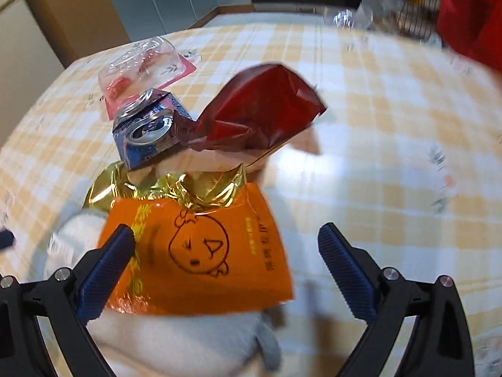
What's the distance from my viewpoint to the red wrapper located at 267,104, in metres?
Somewhere near 0.166 metres.

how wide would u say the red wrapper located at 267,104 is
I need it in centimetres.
I'd say 6.1 centimetres.

